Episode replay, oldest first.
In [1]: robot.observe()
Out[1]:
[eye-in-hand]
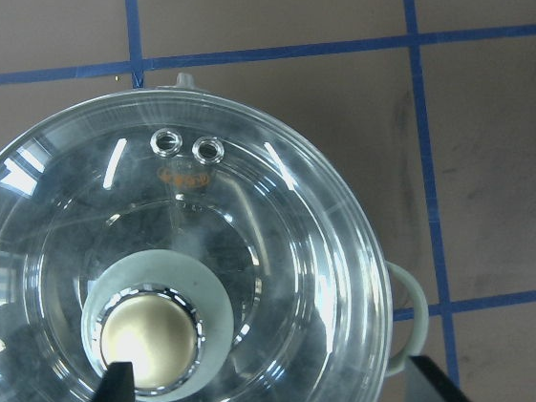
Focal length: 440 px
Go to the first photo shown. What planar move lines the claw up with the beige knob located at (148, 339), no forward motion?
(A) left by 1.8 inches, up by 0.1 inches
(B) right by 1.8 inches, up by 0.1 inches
(A)
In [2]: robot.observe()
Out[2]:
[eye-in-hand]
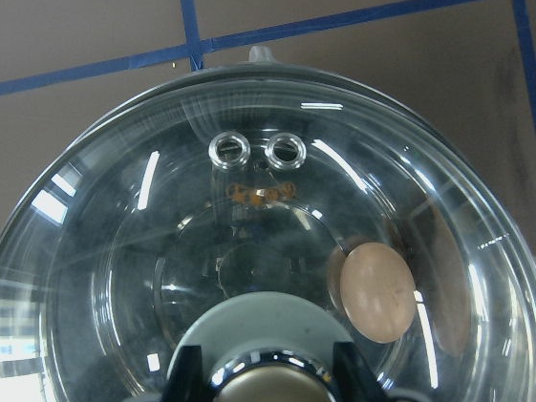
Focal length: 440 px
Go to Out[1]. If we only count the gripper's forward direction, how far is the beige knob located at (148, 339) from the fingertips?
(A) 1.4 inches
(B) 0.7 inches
(B)
